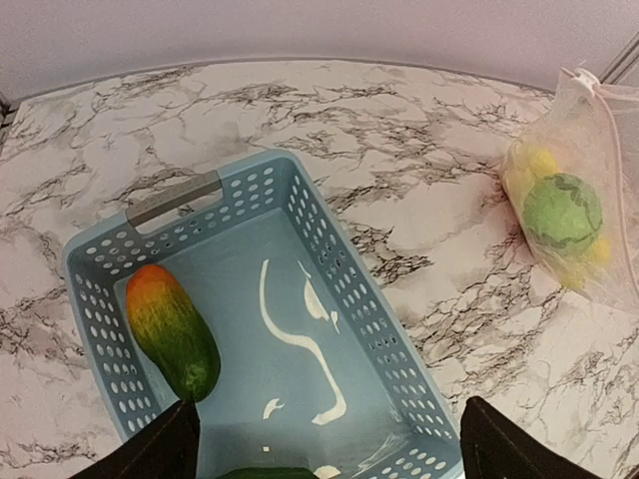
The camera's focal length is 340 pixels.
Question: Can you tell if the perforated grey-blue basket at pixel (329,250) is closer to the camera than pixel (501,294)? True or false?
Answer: true

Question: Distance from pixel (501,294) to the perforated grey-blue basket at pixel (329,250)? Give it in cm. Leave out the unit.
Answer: 21.8

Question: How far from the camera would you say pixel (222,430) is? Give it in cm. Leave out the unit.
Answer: 25.3

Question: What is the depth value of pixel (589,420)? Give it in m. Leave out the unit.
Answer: 0.307

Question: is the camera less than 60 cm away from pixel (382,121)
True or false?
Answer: true

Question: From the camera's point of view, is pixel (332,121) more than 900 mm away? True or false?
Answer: false

